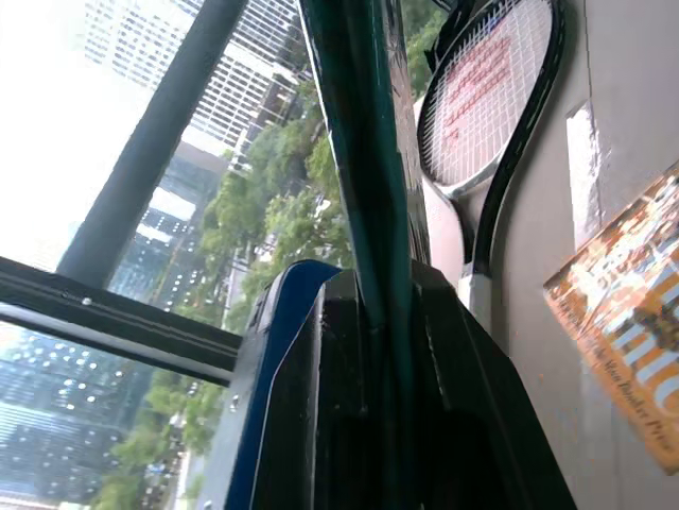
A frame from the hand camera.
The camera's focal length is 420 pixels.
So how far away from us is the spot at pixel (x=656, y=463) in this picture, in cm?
approximately 20.4 cm
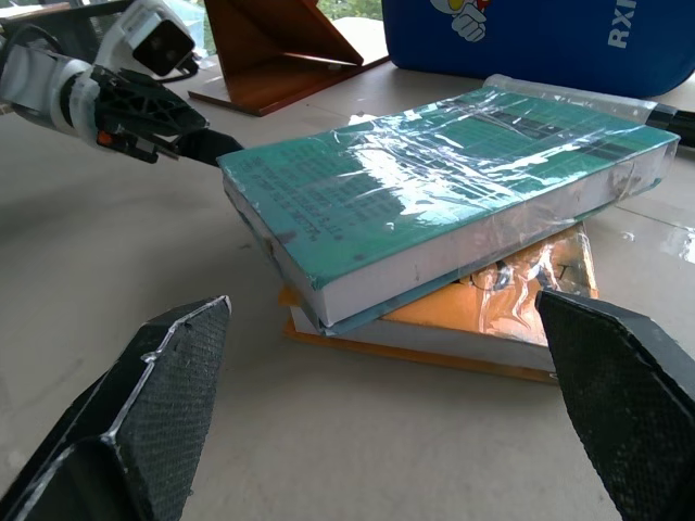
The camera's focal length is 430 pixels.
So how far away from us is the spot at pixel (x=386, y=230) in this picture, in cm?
approximately 18.0 cm
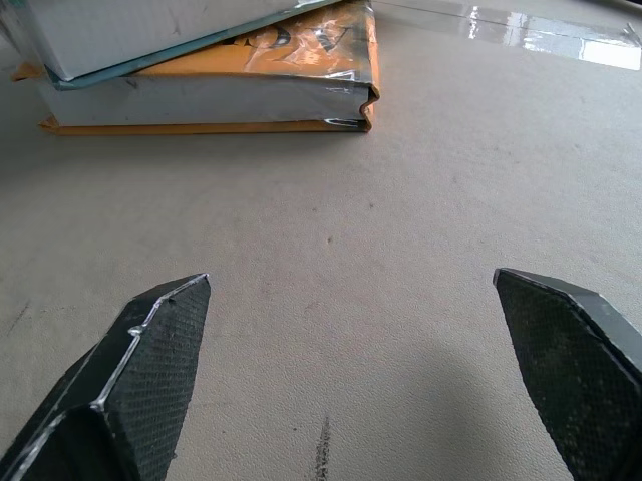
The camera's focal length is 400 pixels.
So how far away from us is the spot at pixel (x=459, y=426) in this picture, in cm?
approximately 9.7 cm
